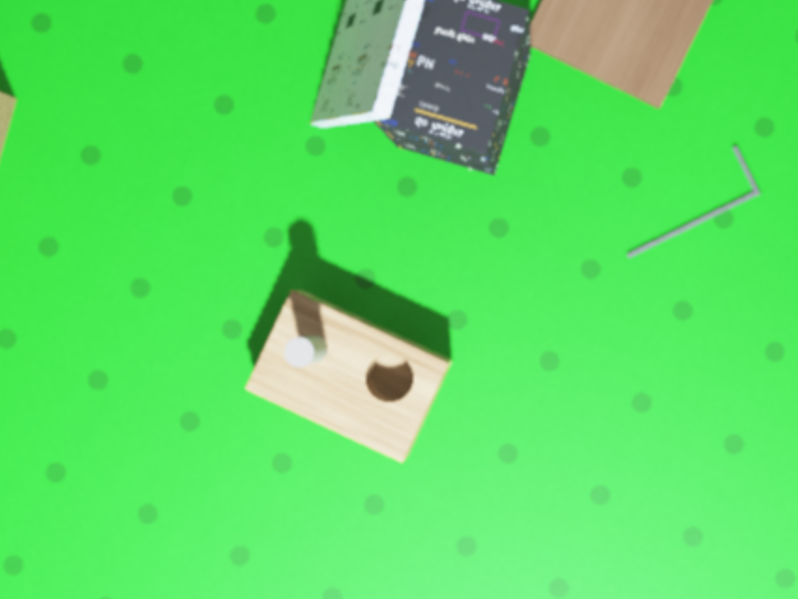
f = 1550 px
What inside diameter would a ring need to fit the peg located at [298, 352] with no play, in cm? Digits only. 1.5
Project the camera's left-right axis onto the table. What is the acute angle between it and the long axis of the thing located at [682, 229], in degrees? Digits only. 26
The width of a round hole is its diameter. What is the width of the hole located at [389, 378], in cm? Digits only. 2.7
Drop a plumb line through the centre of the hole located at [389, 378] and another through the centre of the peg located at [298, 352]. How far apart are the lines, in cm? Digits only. 4.4
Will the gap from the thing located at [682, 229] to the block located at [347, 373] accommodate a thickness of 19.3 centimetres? No.
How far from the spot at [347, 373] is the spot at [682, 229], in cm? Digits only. 20.5
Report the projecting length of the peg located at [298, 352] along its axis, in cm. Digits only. 5.4
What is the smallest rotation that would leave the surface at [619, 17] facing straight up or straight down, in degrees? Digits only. 0
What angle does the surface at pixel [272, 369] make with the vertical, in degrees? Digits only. 90
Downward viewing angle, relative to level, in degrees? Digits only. 85
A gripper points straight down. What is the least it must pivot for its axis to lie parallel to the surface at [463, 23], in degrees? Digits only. 90
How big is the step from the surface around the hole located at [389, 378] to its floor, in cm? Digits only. 3.0
